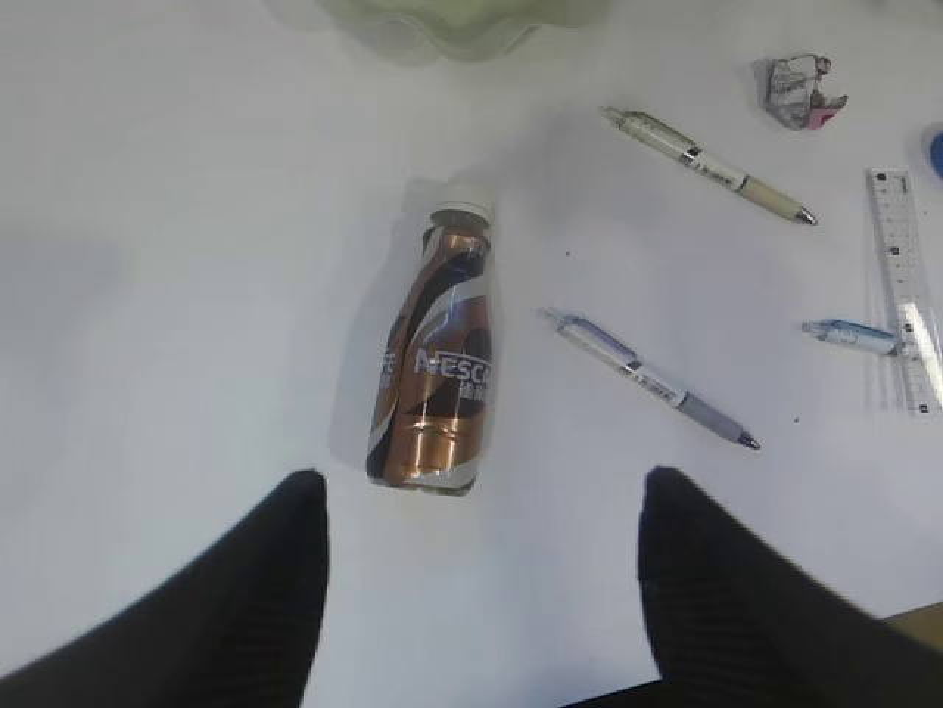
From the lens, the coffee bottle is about 35.6 centimeters away.
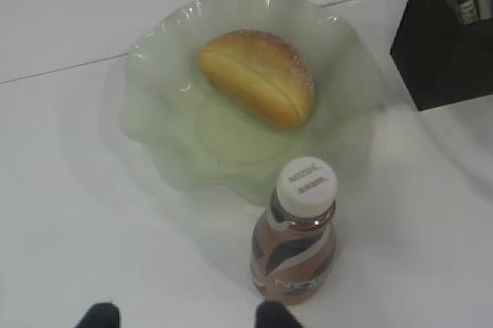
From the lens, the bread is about 47.0 centimeters away.
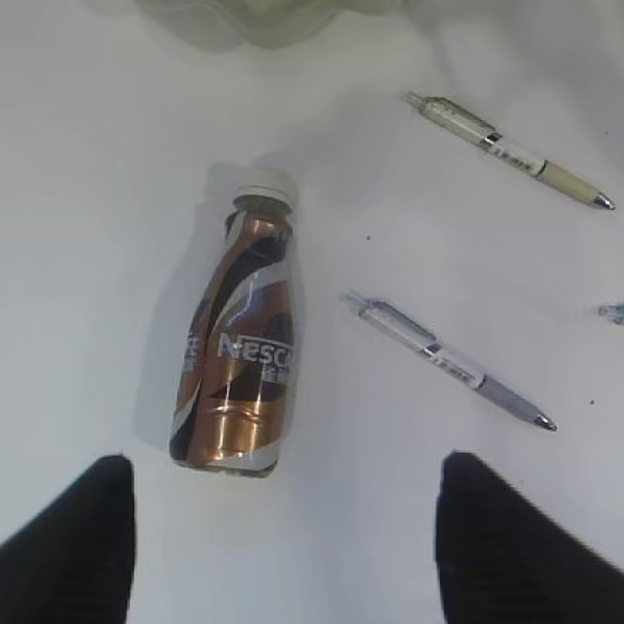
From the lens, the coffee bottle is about 35.0 centimeters away.
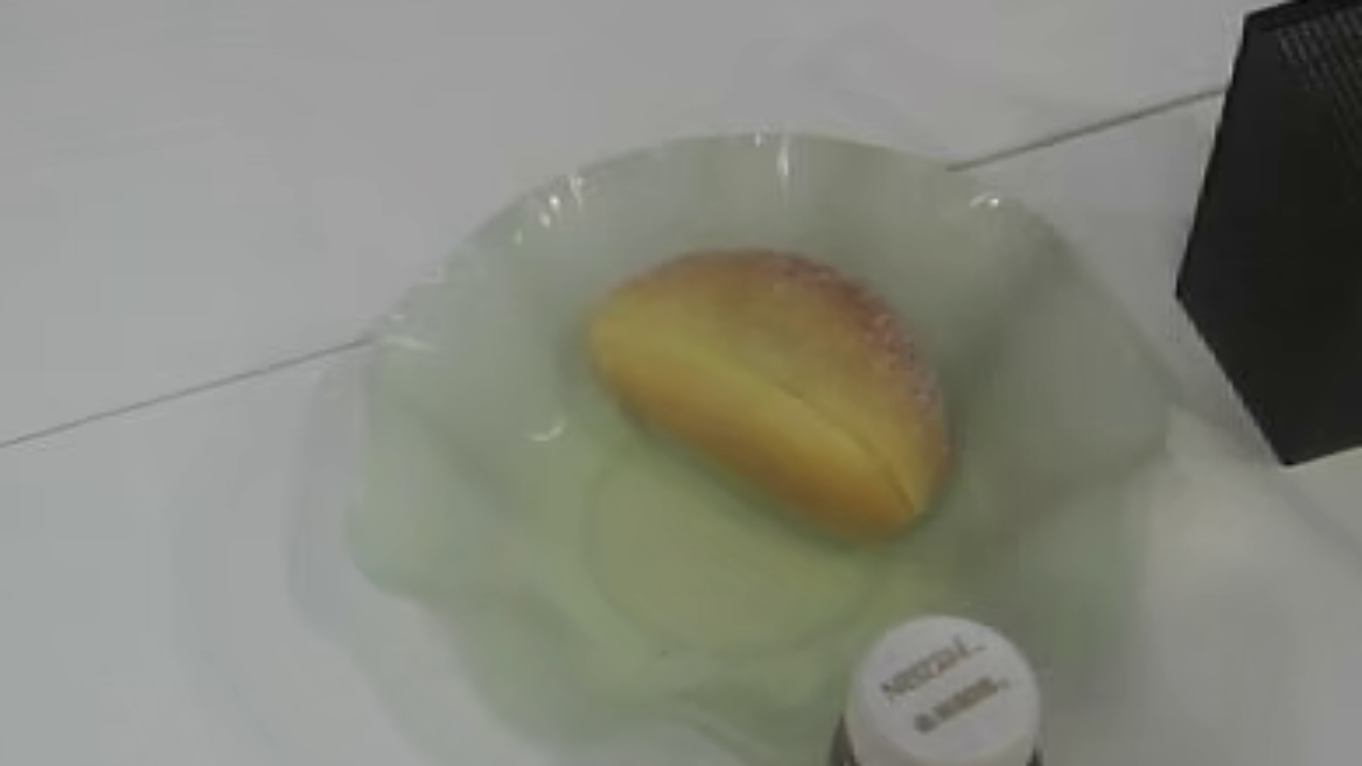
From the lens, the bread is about 47.0 centimeters away.
